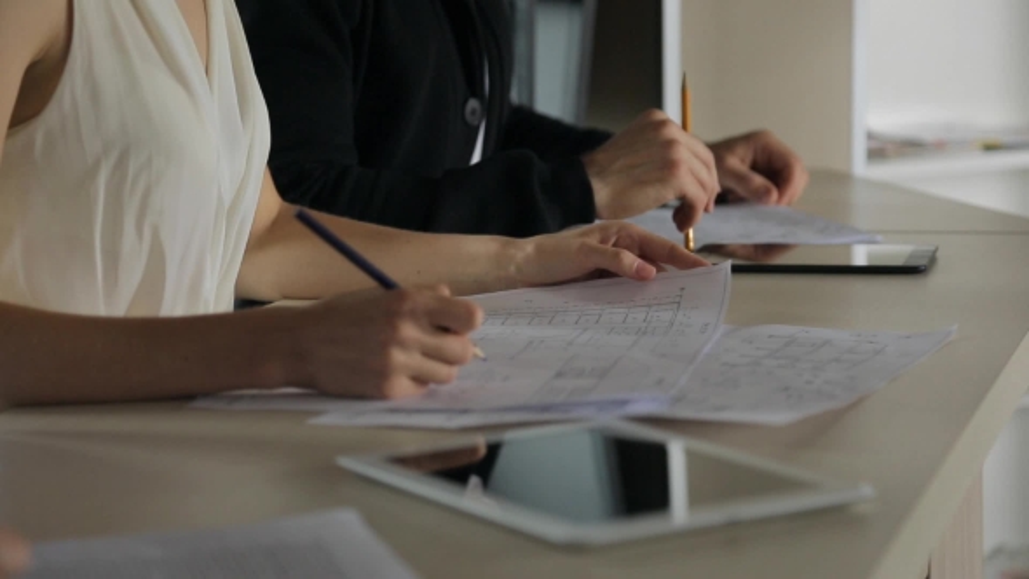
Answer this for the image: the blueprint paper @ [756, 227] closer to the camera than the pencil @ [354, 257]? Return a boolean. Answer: false
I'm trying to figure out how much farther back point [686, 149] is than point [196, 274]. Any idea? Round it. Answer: 1 foot
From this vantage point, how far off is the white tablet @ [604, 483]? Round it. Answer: 3 feet
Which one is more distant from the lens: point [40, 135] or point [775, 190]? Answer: point [775, 190]
